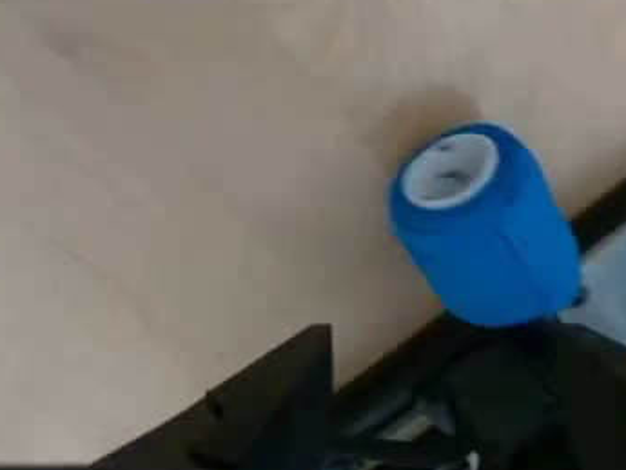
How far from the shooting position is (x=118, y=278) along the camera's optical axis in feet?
0.681

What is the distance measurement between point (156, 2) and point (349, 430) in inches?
6.35

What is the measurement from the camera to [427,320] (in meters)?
0.231

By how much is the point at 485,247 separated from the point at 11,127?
0.137 m

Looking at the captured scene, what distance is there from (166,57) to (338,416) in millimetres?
142

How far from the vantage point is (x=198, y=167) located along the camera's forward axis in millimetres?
190

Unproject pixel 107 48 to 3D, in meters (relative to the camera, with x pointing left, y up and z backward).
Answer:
(0.055, 0.051, -0.168)

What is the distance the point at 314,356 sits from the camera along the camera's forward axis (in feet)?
0.292

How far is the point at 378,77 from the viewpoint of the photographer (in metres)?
0.180

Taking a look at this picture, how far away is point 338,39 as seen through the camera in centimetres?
17.3

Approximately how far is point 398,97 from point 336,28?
0.094 ft

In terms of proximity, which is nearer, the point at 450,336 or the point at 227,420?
the point at 227,420

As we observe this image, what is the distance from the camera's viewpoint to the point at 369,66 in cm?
17.8

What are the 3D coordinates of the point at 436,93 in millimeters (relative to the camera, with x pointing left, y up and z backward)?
(-39, 45, -184)

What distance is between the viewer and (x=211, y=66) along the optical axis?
174 millimetres

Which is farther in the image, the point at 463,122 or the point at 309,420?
the point at 463,122
